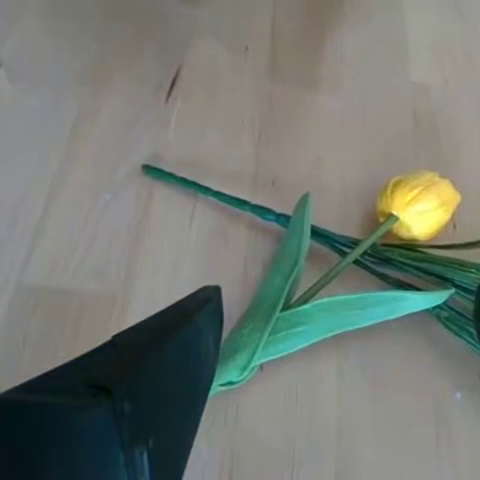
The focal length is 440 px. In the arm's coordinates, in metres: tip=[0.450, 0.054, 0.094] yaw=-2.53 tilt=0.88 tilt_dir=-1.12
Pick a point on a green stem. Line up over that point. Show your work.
Green stem: at (332, 274)
Spot straight below the gripper: (288, 379)
Gap right in the image ≈ 0.016 m
Gap up in the image ≈ 0.042 m
Image right, in the arm's axes = (cos(yaw), sin(yaw)) = (cos(-2.53), sin(-2.53)) = (-0.819, -0.574)
Image up, in the arm's axes = (-sin(yaw), cos(yaw)) = (0.574, -0.819)
Move = gap right · image right + gap up · image up = 0.016 · (-0.819, -0.574) + 0.042 · (0.574, -0.819) = (0.011, -0.044) m
New position = tip + move = (0.450, 0.054) + (0.011, -0.044) = (0.461, 0.010) m
Distance to move = √(0.011² + (-0.044)²) = 0.045 m
Lined up before the move (within 0.02 m)? 0.045 ≥ 0.02, so no
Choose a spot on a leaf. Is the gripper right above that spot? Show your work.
Leaf: at (246, 339)
Spot straight below the gripper: (288, 379)
Gap right in the image ≈ -0.020 m
Gap up in the image ≈ 0.012 m
Image right, in the arm's axes = (cos(yaw), sin(yaw)) = (cos(-2.53), sin(-2.53)) = (-0.819, -0.574)
Image up, in the arm's axes = (-sin(yaw), cos(yaw)) = (0.574, -0.819)
Move = gap right · image right + gap up · image up = -0.020 · (-0.819, -0.574) + 0.012 · (0.574, -0.819) = (0.023, 0.002) m
New position = tip + move = (0.450, 0.054) + (0.023, 0.002) = (0.473, 0.056) m
Distance to move = √(0.023² + 0.002²) = 0.023 m
Lined up (within 0.02 m)? 0.023 ≥ 0.02, so no
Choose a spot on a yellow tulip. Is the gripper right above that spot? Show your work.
Yellow tulip: at (420, 198)
Spot straight below the gripper: (288, 379)
Gap right in the image ≈ 0.057 m
Gap up in the image ≈ 0.079 m
Image right, in the arm's axes = (cos(yaw), sin(yaw)) = (cos(-2.53), sin(-2.53)) = (-0.819, -0.574)
Image up, in the arm's axes = (-sin(yaw), cos(yaw)) = (0.574, -0.819)
Move = gap right · image right + gap up · image up = 0.057 · (-0.819, -0.574) + 0.079 · (0.574, -0.819) = (-0.001, -0.097) m
New position = tip + move = (0.450, 0.054) + (-0.001, -0.097) = (0.449, -0.043) m
Distance to move = √((-0.001)² + (-0.097)²) = 0.097 m
Lined up (within 0.02 m)? 0.097 ≥ 0.02, so no
